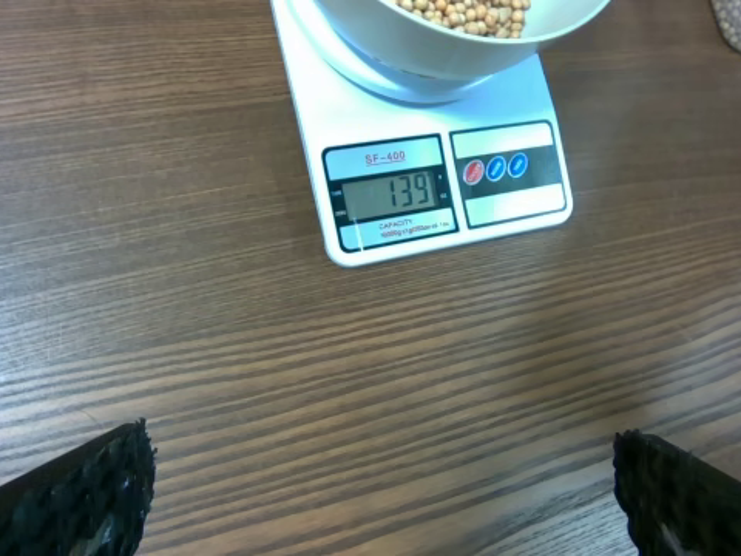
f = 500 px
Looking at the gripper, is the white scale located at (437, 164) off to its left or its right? right
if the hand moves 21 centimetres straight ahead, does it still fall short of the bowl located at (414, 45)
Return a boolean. false
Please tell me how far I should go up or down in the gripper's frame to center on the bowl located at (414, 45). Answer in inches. 2.7 inches up
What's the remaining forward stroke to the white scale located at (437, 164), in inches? ~8.0 inches
